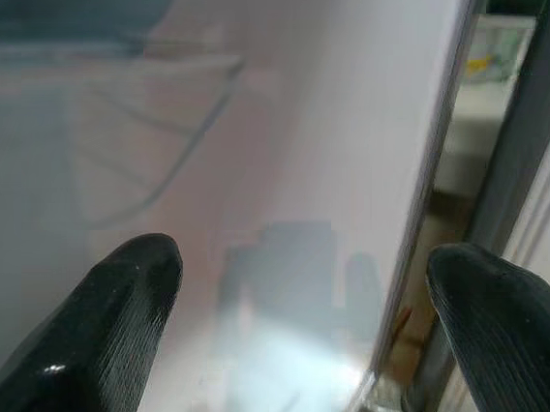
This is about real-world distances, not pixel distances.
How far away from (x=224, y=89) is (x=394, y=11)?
9.9cm

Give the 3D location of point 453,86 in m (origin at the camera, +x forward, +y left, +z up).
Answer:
(0.166, -0.075, 0.050)

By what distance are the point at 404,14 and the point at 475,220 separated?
99 millimetres

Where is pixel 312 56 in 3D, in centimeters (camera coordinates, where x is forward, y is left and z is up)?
(18.9, -1.8, 7.1)

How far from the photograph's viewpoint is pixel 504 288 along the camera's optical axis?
0.075m

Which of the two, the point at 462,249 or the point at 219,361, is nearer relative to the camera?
the point at 462,249

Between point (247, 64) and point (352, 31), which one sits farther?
point (247, 64)

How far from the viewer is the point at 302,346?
250mm

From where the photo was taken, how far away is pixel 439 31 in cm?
15.9

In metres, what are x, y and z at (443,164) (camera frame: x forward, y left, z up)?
(0.184, -0.078, 0.019)

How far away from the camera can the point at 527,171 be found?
158mm

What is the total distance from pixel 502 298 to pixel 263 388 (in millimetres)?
183

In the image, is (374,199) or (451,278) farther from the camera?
(374,199)

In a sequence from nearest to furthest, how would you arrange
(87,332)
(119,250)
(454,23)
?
(87,332)
(119,250)
(454,23)

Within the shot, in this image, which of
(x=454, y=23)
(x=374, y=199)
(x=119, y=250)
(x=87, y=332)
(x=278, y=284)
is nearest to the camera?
(x=87, y=332)

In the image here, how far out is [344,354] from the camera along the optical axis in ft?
0.808

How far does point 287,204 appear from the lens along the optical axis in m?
0.235

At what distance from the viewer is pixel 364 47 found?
0.576ft

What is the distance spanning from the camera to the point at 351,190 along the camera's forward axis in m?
0.209

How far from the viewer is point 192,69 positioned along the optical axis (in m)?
0.226

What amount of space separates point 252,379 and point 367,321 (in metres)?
0.077

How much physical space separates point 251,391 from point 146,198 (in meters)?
0.150

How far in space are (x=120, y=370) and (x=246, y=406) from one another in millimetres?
172
